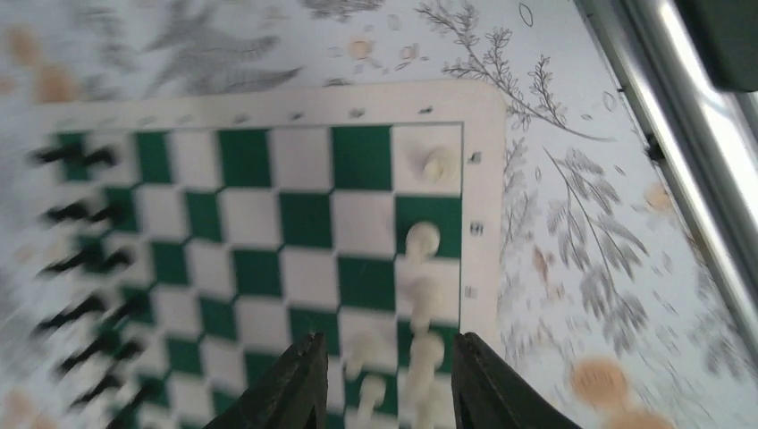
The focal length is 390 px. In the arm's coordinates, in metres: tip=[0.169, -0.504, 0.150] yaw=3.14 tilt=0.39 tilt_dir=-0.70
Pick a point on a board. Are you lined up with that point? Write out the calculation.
Board: pixel (269, 188)
Where the gripper would land: (456, 234)
Error right in the picture ~ -0.114 m
Error up in the picture ~ 0.024 m
Picture right, in the arm's axes = (cos(yaw), sin(yaw)) = (cos(3.14), sin(3.14)) = (-1.000, 0.002)
Picture up, in the arm's axes = (-sin(yaw), cos(yaw)) = (-0.002, -1.000)
Move = error right * picture right + error up * picture up = -0.114 * (-1.000, 0.002) + 0.024 * (-0.002, -1.000) = (0.114, -0.024) m
Target = tip + move = (0.169, -0.504) + (0.114, -0.024) = (0.283, -0.528) m
Distance to move = sqrt(0.114**2 + (-0.024)**2) = 0.116 m
Lined up (within 0.02 m)? 0.116 >= 0.02, so no
